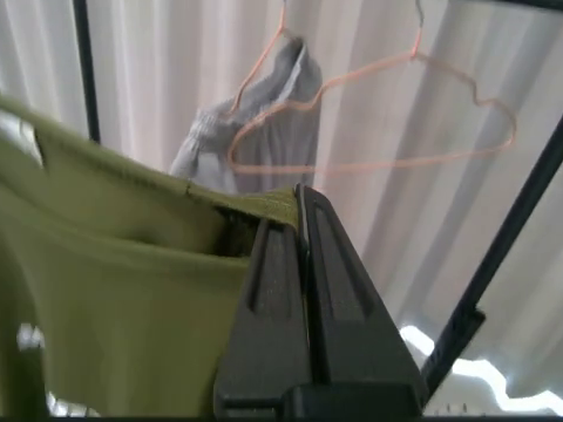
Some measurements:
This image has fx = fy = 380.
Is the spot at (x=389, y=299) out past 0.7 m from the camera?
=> Yep
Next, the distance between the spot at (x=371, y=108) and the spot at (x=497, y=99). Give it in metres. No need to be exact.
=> Around 0.3 m
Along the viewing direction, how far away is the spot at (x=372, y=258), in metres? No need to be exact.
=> Around 1.3 m
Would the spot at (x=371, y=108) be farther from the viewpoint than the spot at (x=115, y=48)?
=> Nope
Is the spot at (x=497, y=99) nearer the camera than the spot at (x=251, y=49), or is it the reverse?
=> The spot at (x=497, y=99)
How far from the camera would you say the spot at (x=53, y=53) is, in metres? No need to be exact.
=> Around 1.4 m
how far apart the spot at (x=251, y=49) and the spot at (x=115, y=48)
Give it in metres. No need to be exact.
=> Around 0.6 m
